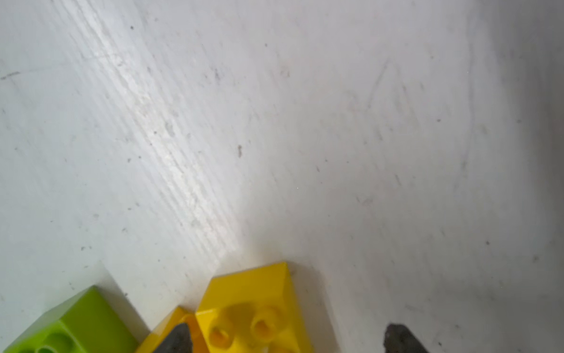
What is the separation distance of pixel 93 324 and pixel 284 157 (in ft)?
0.32

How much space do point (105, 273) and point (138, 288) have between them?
1.5 centimetres

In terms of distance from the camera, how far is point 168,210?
123 mm

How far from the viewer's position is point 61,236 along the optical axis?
13.1 centimetres

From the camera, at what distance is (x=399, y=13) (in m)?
0.10

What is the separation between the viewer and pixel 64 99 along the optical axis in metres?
0.11

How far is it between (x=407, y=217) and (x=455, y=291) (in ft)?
0.11

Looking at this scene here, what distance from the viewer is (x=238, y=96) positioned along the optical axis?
108 mm

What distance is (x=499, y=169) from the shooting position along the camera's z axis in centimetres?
10.8

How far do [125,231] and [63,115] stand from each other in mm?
46

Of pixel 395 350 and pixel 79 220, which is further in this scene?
pixel 79 220

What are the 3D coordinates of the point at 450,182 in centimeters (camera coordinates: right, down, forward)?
(5.9, 0.2, 11.1)

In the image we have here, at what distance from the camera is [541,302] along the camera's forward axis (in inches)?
4.77

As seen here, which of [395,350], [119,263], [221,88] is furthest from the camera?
[119,263]

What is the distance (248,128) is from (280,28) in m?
0.03

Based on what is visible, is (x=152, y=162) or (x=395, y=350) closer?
(x=395, y=350)

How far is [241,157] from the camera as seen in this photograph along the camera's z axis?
11.4 cm

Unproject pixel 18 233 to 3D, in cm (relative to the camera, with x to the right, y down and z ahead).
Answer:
(-10.7, 2.1, 13.2)

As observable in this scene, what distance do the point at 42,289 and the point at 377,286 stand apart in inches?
5.51

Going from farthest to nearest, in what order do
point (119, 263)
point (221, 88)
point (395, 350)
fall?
point (119, 263), point (221, 88), point (395, 350)

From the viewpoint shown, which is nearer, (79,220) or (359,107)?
(359,107)

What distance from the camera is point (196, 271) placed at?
0.13 meters

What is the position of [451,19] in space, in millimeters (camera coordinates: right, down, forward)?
(53, -46, 96)
